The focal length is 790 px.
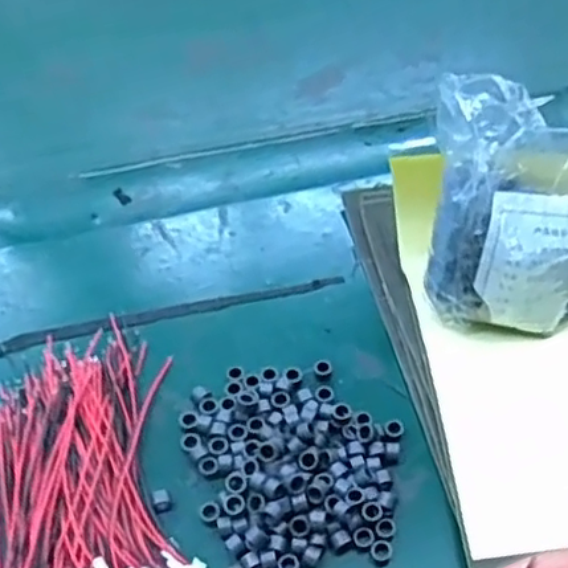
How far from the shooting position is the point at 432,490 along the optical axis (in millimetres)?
393

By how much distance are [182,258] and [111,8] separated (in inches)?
10.63

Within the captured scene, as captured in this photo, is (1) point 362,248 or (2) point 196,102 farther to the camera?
(2) point 196,102

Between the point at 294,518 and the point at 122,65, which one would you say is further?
the point at 122,65

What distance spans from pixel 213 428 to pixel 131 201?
0.178 metres

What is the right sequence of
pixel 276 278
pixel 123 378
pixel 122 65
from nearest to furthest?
pixel 123 378 → pixel 276 278 → pixel 122 65

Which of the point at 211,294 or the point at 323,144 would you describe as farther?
the point at 323,144

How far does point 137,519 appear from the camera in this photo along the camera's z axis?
15.12 inches

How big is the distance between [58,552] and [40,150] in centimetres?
28.7

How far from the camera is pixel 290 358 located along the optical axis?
450 mm

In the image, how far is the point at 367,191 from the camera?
513mm

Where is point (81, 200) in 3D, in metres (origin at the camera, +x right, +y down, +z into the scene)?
(-0.124, -0.050, 0.526)

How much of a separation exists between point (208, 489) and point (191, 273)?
143mm

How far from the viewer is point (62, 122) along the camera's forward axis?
1.894ft

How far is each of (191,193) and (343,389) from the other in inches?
6.96

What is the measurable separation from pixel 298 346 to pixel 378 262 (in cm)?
7.6

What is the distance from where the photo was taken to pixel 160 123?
0.574 meters

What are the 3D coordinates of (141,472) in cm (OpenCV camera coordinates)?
(-7.2, 9.7, 40.8)

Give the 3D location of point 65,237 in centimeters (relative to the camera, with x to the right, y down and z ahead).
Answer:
(-13.0, -2.6, 50.8)

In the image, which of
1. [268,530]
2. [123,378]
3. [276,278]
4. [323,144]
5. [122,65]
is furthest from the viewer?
[122,65]

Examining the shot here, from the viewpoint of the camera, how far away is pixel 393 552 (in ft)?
1.227

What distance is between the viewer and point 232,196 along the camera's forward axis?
0.530 meters

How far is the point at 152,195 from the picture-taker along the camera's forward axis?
52.8 cm
